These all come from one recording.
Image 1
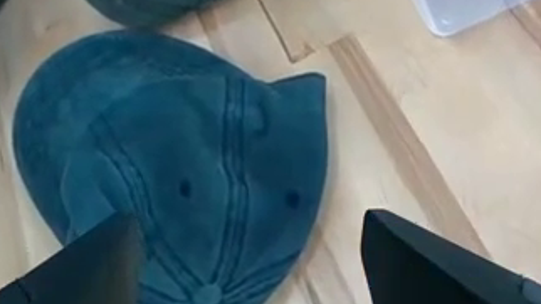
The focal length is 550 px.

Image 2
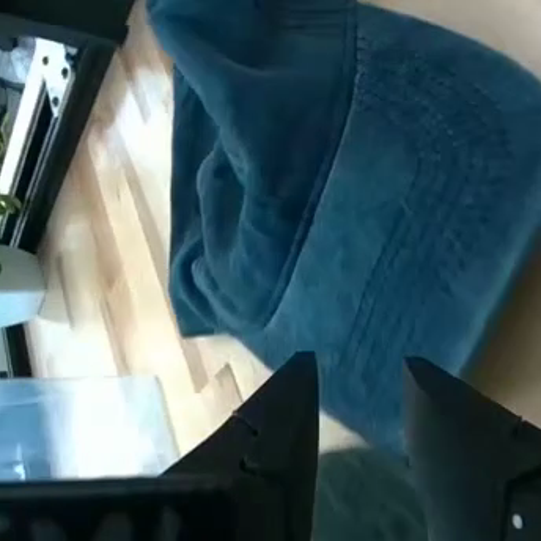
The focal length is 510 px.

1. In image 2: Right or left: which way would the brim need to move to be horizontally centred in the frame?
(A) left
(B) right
(A) left
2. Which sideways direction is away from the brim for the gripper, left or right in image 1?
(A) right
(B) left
(A) right
